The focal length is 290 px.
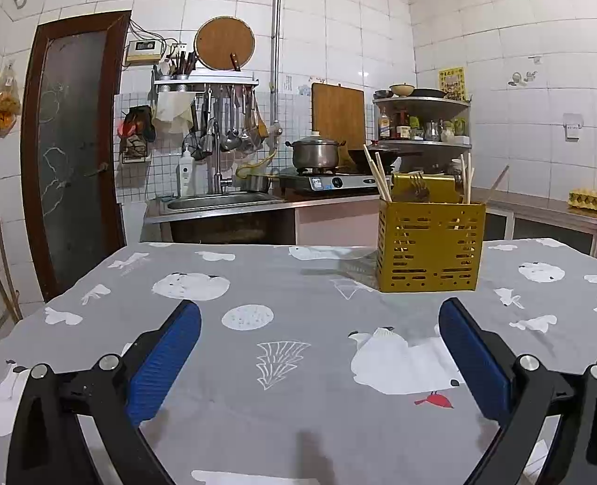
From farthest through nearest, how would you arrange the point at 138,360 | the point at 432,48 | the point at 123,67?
the point at 432,48
the point at 123,67
the point at 138,360

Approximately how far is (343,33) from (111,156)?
1.752 metres

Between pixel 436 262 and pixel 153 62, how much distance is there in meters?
1.644

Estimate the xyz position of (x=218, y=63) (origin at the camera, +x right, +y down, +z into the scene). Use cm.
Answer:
(-47.5, -100.1, 138.1)

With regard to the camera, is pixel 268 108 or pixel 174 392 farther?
pixel 268 108

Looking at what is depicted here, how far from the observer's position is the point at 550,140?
1.227 metres

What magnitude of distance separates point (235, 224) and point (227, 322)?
891 mm

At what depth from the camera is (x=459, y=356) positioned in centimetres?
8.5

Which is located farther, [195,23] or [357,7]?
[357,7]

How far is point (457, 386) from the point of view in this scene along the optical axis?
0.201m

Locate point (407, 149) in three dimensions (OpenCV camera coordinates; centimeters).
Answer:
(82.6, -70.5, 201.7)

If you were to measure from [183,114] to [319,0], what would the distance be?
1320 millimetres

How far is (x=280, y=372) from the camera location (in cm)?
24.4

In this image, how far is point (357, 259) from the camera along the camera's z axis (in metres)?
0.509

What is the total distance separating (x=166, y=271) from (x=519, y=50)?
2.306 meters

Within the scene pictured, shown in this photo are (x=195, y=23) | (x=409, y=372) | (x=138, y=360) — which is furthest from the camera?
(x=195, y=23)

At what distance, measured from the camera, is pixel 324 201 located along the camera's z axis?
1.237 meters

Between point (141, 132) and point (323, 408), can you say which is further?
point (141, 132)

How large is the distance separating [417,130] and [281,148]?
1001 millimetres

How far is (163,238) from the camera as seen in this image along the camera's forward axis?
1002mm

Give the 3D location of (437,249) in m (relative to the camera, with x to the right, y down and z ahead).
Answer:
(0.192, 0.013, 0.371)

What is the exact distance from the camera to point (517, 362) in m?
0.060

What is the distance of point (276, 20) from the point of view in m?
1.444
